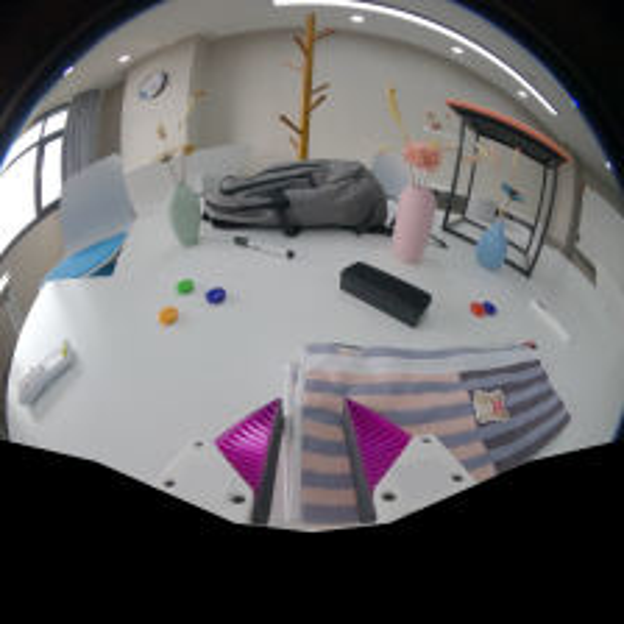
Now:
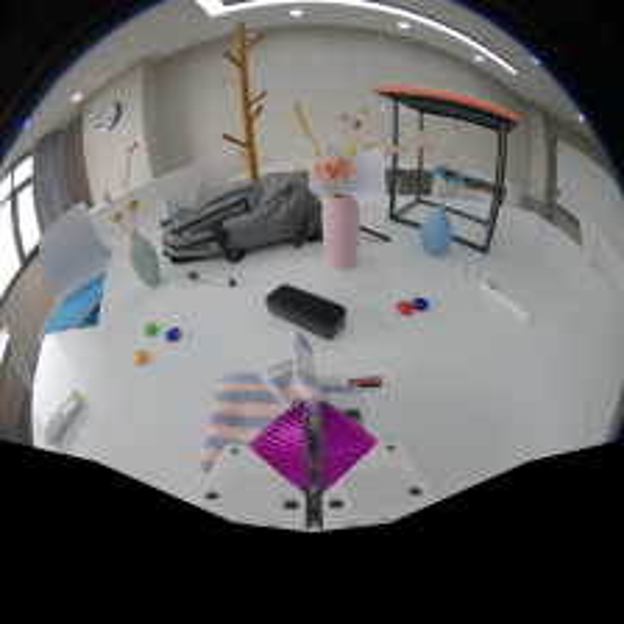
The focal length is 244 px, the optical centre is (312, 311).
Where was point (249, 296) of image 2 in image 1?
[312, 270]
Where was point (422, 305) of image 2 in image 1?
[490, 309]
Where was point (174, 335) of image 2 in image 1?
[215, 297]
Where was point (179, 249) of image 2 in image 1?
[226, 211]
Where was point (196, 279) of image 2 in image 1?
[244, 245]
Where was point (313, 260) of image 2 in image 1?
[377, 249]
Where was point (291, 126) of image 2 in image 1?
[335, 130]
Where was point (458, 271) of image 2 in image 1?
[510, 287]
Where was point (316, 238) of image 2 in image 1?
[377, 230]
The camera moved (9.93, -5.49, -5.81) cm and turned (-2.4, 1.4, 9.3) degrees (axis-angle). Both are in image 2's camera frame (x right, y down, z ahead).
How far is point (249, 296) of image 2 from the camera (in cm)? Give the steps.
Same point in image 1: (312, 270)
Lens distortion: small
With the camera's turn undone = (312, 270) rotated by (2.4, -1.4, -9.3) degrees = (299, 260)
Shift in x = 299 − 249 = 50 px
Pixels from centre = 299 − 312 = -13 px
Depth = (focal length × move right − pixels from centre × move ahead) ÷ shift = (244 × 9.93 − (-13) × (-5.81)) ÷ 50 = (2422.92 − 75.53) ÷ 50 = 2347.39 ÷ 50 = 46.9 cm
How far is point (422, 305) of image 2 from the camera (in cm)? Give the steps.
Same point in image 1: (490, 309)
Lens distortion: too large to triangulate
Depth ≈ 39.8 cm
